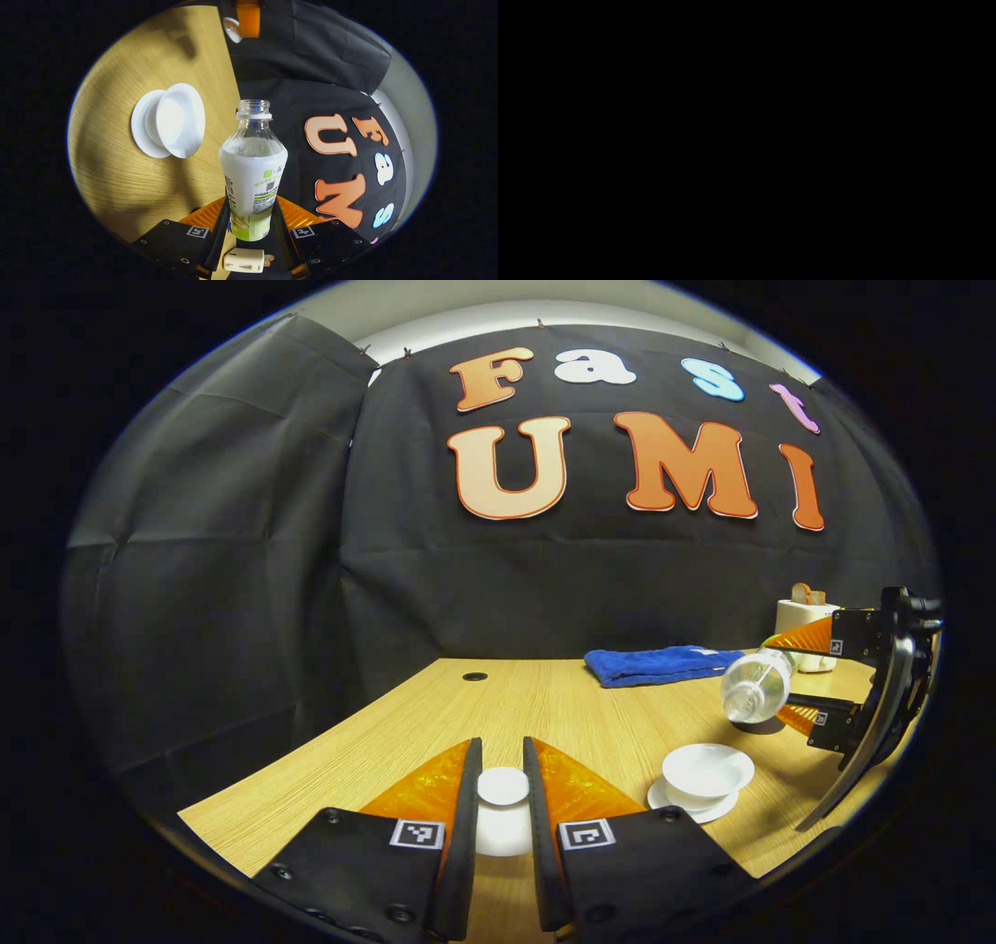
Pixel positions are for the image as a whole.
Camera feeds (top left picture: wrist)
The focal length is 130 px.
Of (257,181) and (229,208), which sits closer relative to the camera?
(257,181)

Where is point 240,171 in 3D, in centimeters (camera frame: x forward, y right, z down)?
(8.5, -0.6, 2.3)

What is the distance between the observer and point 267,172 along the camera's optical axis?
3.35 inches

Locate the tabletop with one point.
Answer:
(128,182)

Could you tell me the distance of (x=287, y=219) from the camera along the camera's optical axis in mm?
84

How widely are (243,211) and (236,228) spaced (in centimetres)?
5.0

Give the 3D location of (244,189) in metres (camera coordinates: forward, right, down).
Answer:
(0.091, -0.004, 0.041)

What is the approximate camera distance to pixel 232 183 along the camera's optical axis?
0.311ft

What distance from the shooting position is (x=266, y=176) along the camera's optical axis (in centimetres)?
8.7

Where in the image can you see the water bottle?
[253, 175]

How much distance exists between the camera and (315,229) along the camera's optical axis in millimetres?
59

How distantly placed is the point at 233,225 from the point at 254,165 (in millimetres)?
113

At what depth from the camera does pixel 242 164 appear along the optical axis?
0.08 metres

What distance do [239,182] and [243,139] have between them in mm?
37

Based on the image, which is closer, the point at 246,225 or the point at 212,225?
the point at 212,225

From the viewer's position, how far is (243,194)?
0.307 ft

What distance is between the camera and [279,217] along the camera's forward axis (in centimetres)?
9.0

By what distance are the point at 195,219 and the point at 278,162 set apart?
8.9 cm
